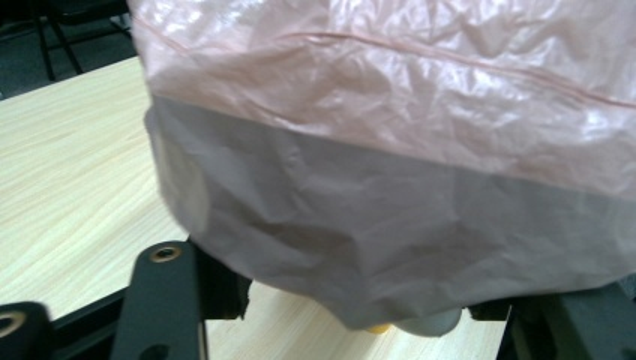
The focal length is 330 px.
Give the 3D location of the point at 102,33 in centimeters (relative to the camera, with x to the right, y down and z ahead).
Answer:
(-114.2, -78.1, 171.5)

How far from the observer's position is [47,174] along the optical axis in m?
0.335

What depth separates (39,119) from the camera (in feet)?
1.282

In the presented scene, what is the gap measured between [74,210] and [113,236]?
0.053 meters

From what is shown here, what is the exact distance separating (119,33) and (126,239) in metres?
1.980

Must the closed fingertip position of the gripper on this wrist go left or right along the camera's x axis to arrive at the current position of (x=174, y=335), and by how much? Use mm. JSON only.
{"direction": "left", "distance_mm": 33}

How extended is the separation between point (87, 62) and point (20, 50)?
1.220ft

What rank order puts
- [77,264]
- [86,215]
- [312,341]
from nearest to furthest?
1. [312,341]
2. [77,264]
3. [86,215]

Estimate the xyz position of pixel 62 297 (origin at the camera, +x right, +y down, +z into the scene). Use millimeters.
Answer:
(-201, 92, 254)

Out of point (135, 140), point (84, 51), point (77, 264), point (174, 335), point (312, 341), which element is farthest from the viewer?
point (84, 51)

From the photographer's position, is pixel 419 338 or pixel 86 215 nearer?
pixel 419 338

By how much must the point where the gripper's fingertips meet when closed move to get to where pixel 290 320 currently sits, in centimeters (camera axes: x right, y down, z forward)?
(-3.2, 10.5, 14.8)

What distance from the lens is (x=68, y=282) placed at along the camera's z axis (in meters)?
0.262

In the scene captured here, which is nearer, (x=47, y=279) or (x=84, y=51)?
(x=47, y=279)

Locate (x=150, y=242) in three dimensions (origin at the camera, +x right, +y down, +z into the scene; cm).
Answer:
(-15.2, 5.6, 29.5)

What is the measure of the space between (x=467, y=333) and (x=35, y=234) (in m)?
0.385

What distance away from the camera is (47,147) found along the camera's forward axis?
1.182ft

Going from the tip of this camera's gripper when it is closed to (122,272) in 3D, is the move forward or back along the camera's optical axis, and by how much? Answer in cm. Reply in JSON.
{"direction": "forward", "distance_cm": 16.0}

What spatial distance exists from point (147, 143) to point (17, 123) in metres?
0.157

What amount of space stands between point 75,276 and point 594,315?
32.9cm

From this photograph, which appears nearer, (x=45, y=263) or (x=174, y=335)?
(x=174, y=335)

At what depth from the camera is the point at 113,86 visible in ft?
1.485

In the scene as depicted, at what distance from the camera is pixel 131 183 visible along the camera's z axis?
33.9 cm

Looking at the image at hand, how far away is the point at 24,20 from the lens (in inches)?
70.35

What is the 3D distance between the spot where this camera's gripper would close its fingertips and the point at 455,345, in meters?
0.220

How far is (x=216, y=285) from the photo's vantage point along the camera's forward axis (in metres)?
0.078

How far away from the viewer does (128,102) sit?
0.430m
